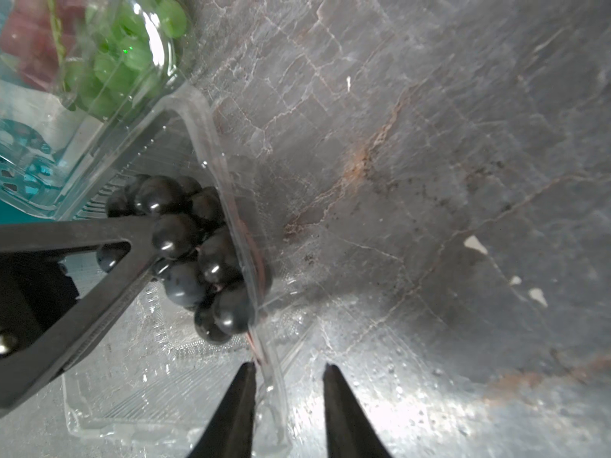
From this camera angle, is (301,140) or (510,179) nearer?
(510,179)

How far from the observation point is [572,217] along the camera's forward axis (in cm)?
9.1

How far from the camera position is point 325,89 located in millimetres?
131

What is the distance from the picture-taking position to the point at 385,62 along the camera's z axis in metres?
0.117

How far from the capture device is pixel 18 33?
0.136 metres

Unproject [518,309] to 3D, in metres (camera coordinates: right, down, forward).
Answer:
(0.078, 0.028, 0.099)

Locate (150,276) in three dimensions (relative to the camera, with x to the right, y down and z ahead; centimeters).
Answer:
(-7.4, 2.1, 11.8)

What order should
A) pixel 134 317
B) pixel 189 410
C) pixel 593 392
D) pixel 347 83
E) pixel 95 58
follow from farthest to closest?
pixel 134 317 → pixel 189 410 → pixel 95 58 → pixel 347 83 → pixel 593 392

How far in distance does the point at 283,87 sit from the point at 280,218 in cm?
6.8

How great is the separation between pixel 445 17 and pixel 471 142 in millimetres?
49

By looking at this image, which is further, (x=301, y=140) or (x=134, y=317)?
(x=134, y=317)

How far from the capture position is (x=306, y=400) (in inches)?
5.59

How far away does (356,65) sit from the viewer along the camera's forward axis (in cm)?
12.3

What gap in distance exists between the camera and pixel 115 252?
11.3 centimetres

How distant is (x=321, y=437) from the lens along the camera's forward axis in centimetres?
13.8

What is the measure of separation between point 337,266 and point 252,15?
14.4 centimetres

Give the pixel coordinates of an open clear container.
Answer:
(146, 376)
